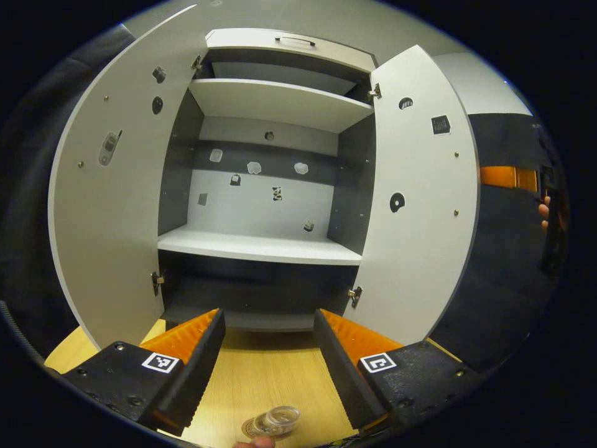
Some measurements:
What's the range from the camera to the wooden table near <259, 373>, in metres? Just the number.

0.343

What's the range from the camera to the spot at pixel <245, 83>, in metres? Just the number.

0.351

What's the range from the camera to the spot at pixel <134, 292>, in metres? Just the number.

0.227

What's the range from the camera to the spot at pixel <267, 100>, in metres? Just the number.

0.437

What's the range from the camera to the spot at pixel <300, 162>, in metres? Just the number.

0.632

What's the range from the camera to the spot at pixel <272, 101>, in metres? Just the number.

0.444

